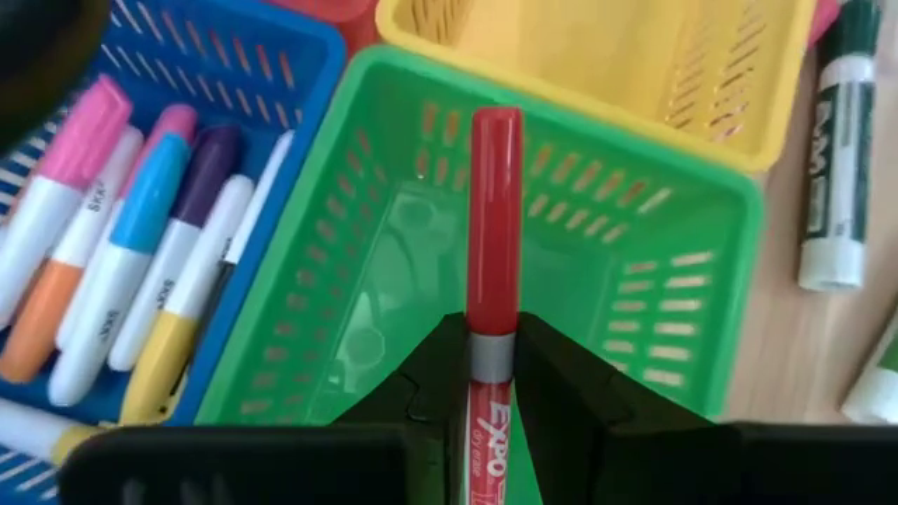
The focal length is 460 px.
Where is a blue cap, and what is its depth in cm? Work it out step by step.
Pixel: (142, 222)
Endpoints: (131, 249), (177, 134)
Span in pixels = √((177 - 131)² + (249 - 134)²) = 124 px
Real span ≈ 3.9 cm
Distance from the camera = focal length · real span / span in pixels = 460 · 3.9 / 124 = 14.5 cm
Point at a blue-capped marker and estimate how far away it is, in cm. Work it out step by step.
Pixel: (129, 247)
Endpoints: (57, 404), (178, 135)
Span in pixels = √((178 - 57)² + (404 - 135)²) = 295 px
Real span ≈ 9.0 cm
Distance from the camera = focal length · real span / span in pixels = 460 · 9.0 / 295 = 14.0 cm
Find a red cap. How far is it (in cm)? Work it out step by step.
Pixel: (497, 159)
Endpoints: (492, 334), (498, 107)
Span in pixels = √((498 - 492)² + (334 - 107)²) = 227 px
Real span ≈ 4.6 cm
Distance from the camera = focal length · real span / span in pixels = 460 · 4.6 / 227 = 9.3 cm
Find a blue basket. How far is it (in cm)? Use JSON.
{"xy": [239, 58], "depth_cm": 13.4}
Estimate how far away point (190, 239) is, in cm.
14.7
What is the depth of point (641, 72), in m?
0.182
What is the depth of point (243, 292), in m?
0.105
